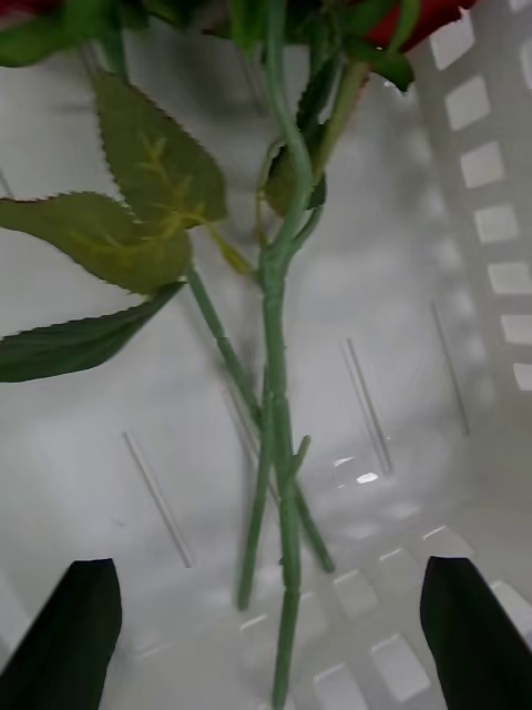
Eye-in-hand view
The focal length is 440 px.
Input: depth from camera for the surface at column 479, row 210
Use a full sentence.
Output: The surface at column 479, row 210 sits 19.2 centimeters from the camera.
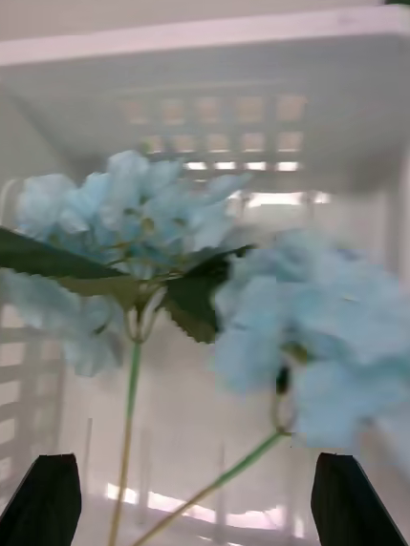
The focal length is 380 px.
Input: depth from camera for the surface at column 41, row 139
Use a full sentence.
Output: The surface at column 41, row 139 sits 26.6 centimeters from the camera.
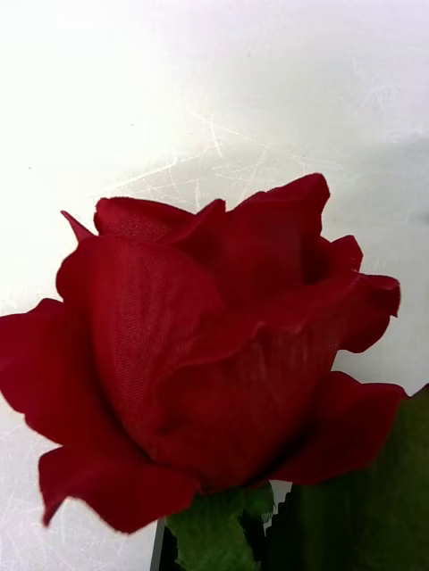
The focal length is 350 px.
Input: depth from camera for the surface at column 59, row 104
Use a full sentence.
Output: The surface at column 59, row 104 sits 13.4 centimeters from the camera.
